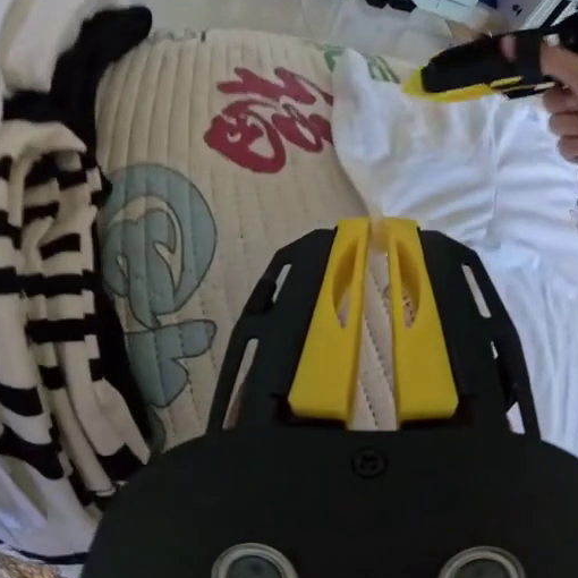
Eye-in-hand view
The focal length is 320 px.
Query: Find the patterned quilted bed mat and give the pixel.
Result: (204, 202)
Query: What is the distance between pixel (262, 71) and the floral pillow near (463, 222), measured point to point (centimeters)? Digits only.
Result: No floral pillow visible.
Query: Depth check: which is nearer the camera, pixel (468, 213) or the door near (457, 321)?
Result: Not found.
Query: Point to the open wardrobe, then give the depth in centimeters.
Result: Not found.
